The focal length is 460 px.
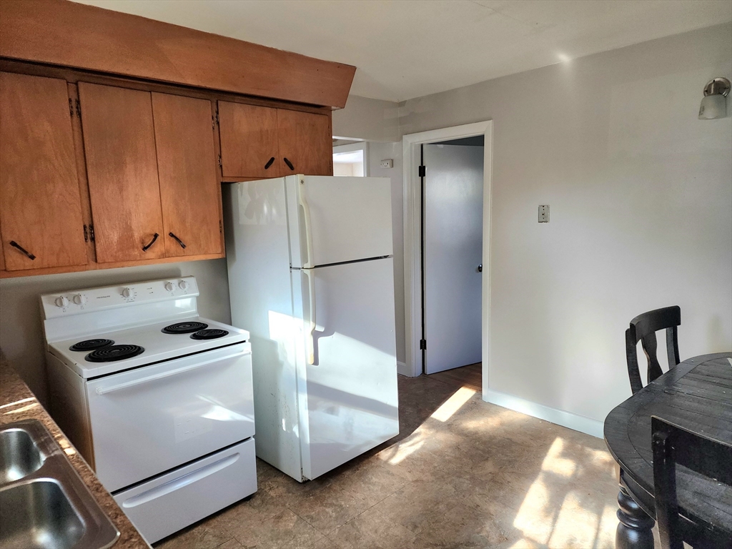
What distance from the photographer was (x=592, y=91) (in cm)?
266

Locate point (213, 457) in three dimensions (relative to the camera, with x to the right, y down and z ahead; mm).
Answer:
(-735, 880, 2232)

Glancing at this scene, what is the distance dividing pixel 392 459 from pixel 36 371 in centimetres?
193

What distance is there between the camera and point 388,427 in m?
2.82

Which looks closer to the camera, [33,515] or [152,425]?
[33,515]

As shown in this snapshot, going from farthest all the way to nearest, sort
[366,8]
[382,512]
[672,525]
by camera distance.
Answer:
1. [382,512]
2. [366,8]
3. [672,525]

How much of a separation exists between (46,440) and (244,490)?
4.35 feet

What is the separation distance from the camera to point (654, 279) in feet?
8.40

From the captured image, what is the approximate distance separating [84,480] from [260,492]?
1.57 m

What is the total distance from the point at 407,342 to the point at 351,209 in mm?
1847

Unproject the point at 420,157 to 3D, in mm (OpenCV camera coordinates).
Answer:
(442, -945, 3746)

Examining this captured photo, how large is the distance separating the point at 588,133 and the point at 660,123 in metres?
0.37

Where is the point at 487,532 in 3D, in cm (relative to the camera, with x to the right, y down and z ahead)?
(55, 117, 211)

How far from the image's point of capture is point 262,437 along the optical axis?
2.70m

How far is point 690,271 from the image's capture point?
2.44m

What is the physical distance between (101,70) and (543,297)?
107 inches

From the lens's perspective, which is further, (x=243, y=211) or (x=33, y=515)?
(x=243, y=211)

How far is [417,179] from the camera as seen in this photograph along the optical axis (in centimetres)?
377

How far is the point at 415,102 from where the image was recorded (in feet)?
11.9

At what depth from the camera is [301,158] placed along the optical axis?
9.27ft

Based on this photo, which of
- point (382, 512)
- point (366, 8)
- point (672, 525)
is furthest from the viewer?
point (382, 512)

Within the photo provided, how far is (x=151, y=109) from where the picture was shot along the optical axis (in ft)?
7.13
